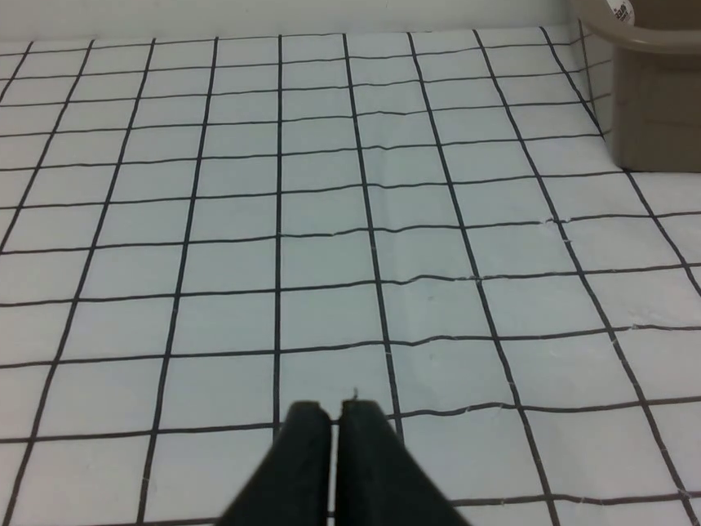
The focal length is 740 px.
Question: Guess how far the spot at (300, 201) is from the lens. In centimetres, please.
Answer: 37.9

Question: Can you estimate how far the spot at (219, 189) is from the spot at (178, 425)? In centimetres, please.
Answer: 15.0

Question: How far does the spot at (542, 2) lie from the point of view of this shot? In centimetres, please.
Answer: 54.7

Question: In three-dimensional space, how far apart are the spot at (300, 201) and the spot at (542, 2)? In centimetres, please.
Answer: 28.3

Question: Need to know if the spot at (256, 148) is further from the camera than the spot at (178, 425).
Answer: yes

